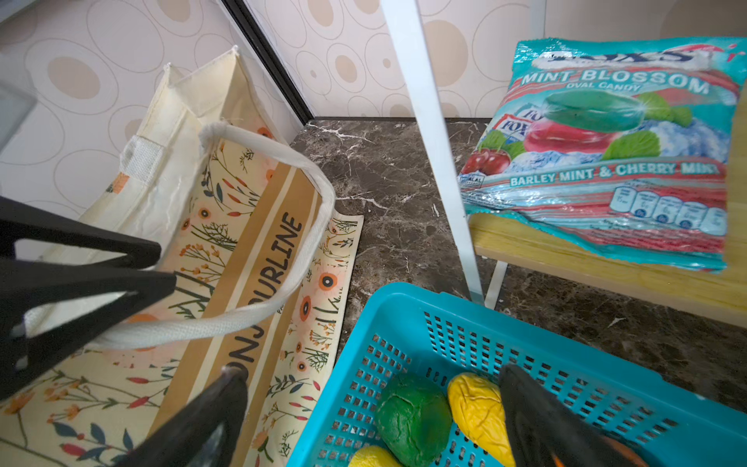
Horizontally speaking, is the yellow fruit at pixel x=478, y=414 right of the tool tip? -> yes
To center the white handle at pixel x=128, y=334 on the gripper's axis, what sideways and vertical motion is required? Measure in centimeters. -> left by 14.8; down by 3.7
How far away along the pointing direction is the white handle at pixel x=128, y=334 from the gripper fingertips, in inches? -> 2.2
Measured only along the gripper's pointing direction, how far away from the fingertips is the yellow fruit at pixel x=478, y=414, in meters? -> 0.066
